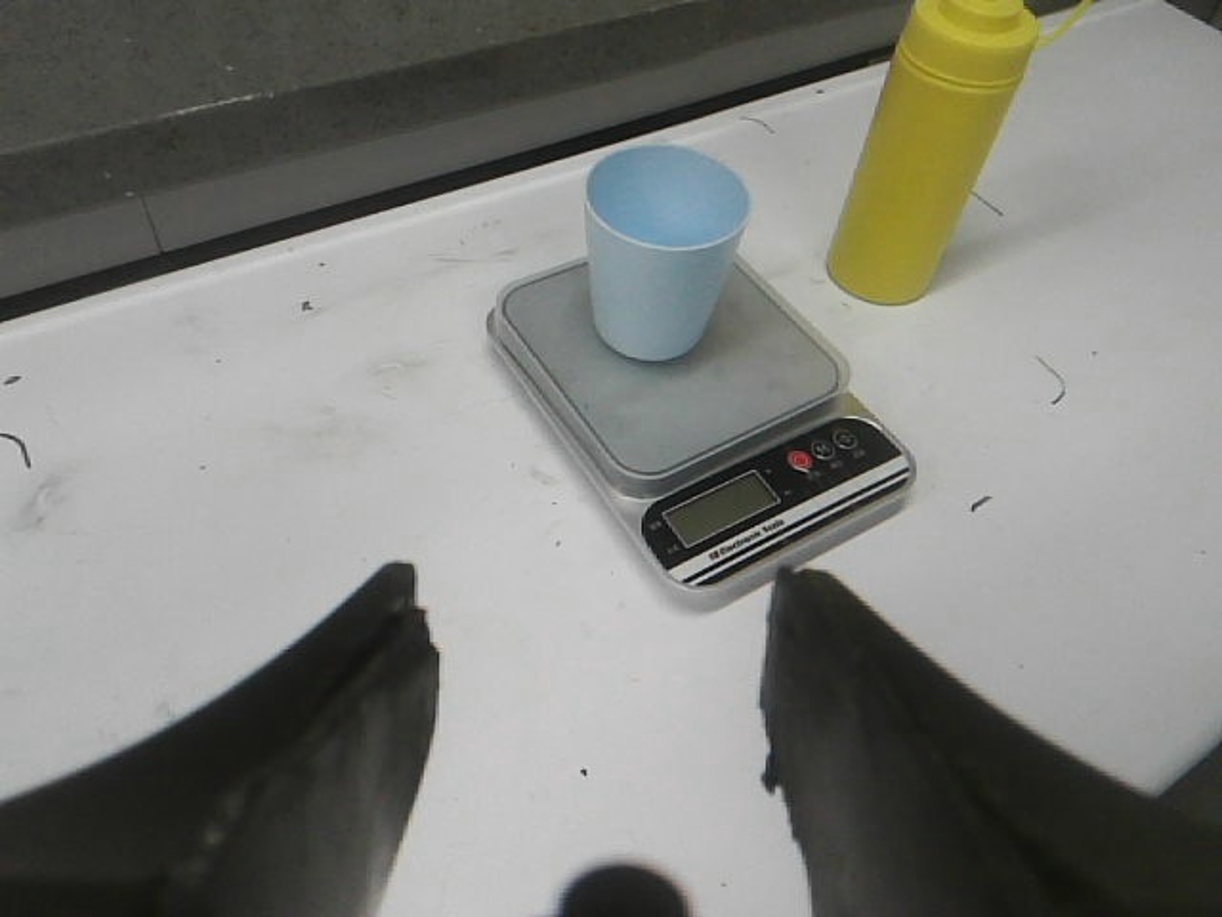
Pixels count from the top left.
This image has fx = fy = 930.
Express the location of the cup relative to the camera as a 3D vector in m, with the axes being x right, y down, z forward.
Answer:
(0.027, -0.100, 0.452)
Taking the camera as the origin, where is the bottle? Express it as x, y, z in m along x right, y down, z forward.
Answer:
(0.164, -0.168, 0.444)
